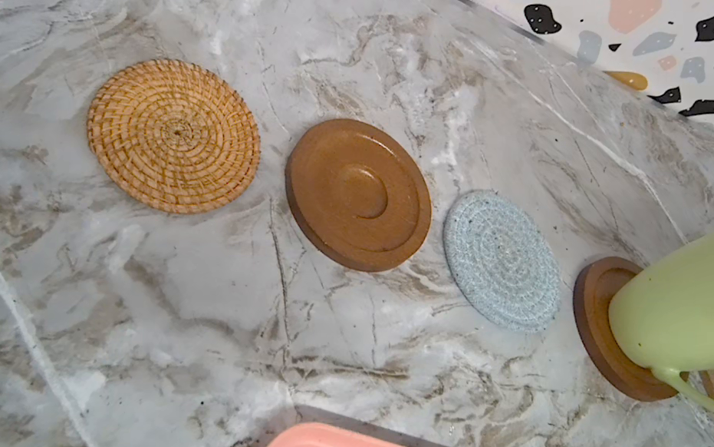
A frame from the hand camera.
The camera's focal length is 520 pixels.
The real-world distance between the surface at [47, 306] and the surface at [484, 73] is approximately 412 millimeters.
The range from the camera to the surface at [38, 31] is 312 millimeters.
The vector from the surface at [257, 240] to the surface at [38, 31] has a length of 186 millimeters.
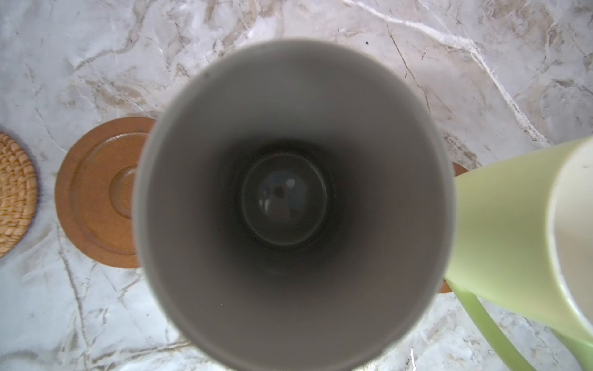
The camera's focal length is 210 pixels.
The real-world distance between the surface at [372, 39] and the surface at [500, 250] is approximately 198 millimeters.
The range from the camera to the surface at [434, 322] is 184 millimeters.
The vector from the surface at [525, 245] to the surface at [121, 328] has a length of 251 millimeters.
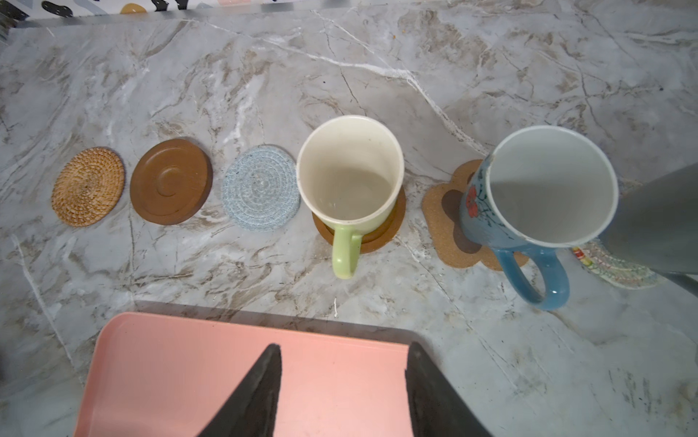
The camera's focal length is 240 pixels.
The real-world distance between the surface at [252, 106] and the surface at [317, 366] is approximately 318 millimeters.
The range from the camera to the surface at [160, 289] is 300 millimeters.
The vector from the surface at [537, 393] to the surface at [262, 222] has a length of 326 millimeters.
